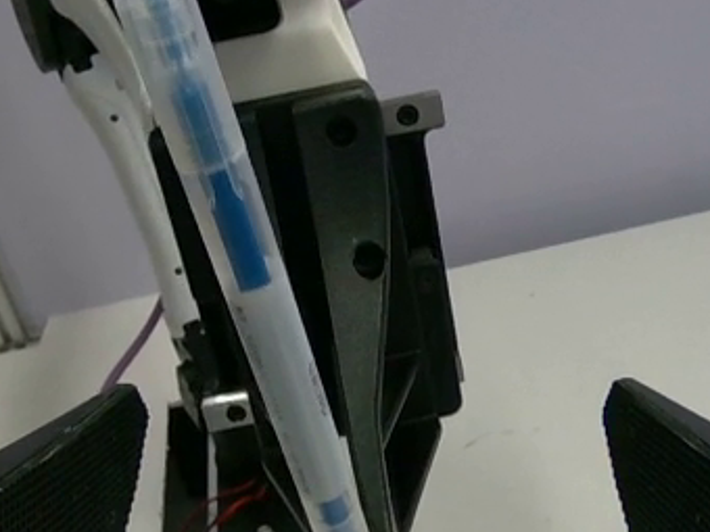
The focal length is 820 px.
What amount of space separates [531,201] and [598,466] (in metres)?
0.378

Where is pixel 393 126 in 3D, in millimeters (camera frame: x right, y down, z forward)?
(10, -37, 219)

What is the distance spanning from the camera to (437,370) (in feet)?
0.779

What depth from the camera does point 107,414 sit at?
128 millimetres

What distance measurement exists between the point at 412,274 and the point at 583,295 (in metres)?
0.596

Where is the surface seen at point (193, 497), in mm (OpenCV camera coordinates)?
(-125, 179, 635)

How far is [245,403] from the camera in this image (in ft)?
0.814

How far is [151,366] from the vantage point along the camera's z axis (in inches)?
31.25

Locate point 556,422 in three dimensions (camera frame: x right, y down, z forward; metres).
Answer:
(0.160, 0.124, 0.646)

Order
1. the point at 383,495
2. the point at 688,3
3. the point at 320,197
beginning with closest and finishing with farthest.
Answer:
1. the point at 383,495
2. the point at 320,197
3. the point at 688,3

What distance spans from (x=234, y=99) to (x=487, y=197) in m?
0.698

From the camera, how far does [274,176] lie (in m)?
0.215

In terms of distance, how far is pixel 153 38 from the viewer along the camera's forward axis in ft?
0.380

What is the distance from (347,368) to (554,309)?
61.4 cm

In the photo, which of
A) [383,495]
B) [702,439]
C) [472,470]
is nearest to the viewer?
[702,439]

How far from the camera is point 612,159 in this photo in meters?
0.895

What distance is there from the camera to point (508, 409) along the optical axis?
0.668 meters

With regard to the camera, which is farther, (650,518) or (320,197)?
(320,197)

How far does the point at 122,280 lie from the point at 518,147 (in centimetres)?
44.5

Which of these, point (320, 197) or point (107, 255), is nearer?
point (320, 197)

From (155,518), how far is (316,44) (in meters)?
0.503

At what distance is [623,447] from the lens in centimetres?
13.6
